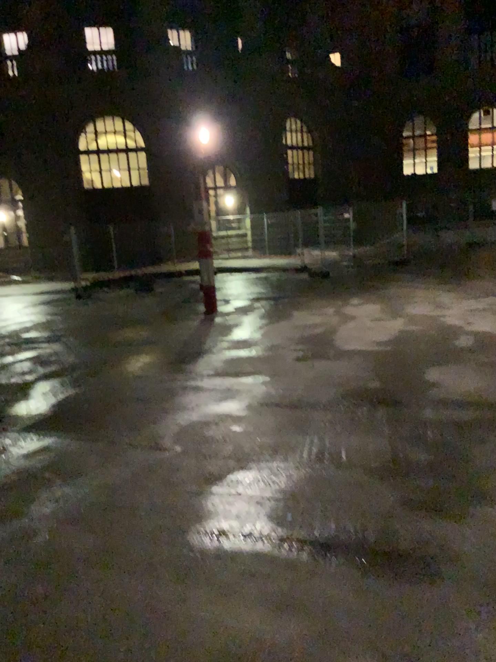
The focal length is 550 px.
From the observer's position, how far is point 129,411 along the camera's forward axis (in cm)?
457

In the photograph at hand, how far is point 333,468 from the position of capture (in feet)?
10.6

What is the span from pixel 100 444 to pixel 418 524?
2220mm

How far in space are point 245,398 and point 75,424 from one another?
140cm

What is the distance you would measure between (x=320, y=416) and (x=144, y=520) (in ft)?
5.82

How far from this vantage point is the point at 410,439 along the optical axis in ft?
11.7

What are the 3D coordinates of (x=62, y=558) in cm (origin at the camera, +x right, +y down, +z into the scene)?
(-83, 105, 247)

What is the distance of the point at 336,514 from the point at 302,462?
650 millimetres

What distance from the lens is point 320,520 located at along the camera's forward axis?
104 inches

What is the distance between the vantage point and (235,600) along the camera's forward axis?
210 centimetres

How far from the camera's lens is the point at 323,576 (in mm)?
2205

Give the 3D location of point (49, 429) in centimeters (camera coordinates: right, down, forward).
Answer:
(-152, 81, 425)

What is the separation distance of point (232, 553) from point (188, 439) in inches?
57.7

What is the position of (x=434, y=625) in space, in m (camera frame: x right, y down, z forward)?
(0.64, 1.04, 1.89)

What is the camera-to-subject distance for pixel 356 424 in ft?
12.9

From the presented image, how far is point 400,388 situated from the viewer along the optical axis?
4660mm

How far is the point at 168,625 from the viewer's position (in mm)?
1980

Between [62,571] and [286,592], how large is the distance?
0.98 meters
